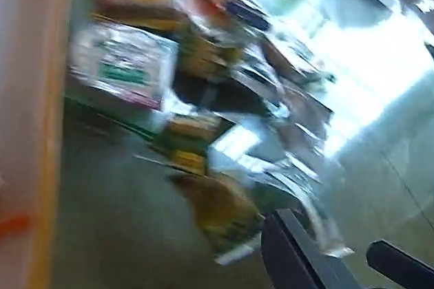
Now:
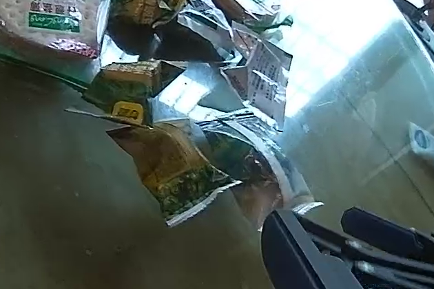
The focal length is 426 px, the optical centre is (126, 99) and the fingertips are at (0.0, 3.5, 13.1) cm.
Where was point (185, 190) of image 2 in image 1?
[234, 232]
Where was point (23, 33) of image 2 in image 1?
[95, 82]
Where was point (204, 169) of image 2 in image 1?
[251, 215]
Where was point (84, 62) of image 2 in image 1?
[149, 113]
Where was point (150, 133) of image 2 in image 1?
[205, 181]
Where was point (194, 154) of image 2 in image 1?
[243, 201]
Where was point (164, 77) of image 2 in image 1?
[222, 132]
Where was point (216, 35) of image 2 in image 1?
[265, 89]
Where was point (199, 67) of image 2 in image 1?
[249, 120]
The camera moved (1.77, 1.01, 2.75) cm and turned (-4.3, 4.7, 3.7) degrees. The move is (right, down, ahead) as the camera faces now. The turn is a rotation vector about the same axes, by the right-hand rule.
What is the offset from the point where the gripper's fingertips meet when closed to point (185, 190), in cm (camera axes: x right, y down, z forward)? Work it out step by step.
Same point in image 1: (234, 232)
Lens distortion: too large to triangulate
Depth ≈ 21.6 cm
Right of the camera = (x − centre x) × depth ÷ focal length = (185 − 126) × 21.6 ÷ 426 = 3.0 cm
Down from the camera = (y − centre y) × depth ÷ focal length = (190 − 99) × 21.6 ÷ 426 = 4.6 cm
From the fingertips = (right, down, depth) − fingertips = (3.0, 4.6, 21.6) − (0.0, 3.5, 13.1) = (3.0, 1.1, 8.5) cm
Between the fingers? no
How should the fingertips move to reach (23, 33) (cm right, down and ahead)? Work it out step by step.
Same point in image 1: (95, 82)
Lens distortion: too large to triangulate
Depth ≈ 24.6 cm
Right of the camera ≈ -6.2 cm
Down from the camera ≈ -4.0 cm
From the fingertips = (right, down, depth) − fingertips = (-6.2, -4.0, 24.6) − (0.0, 3.5, 13.1) = (-6.2, -7.5, 11.5) cm
Between the fingers? no
